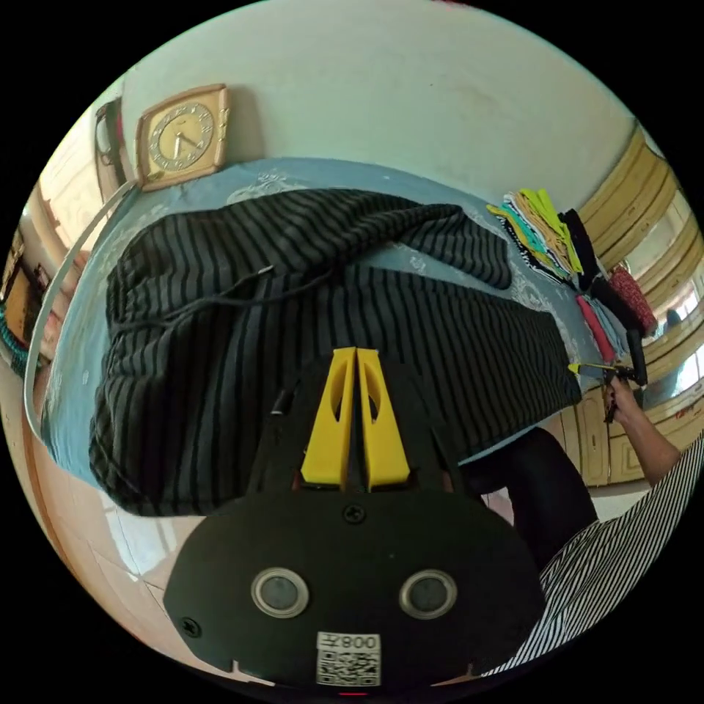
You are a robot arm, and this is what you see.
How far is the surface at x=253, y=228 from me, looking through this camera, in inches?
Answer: Maybe 13.3 inches.
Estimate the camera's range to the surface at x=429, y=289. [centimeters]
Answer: Maybe 39.7 centimeters.
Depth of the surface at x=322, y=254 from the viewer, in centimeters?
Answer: 34.4 centimeters, roughly.
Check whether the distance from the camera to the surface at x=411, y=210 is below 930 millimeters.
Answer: yes
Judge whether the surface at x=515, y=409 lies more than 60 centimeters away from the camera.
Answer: no
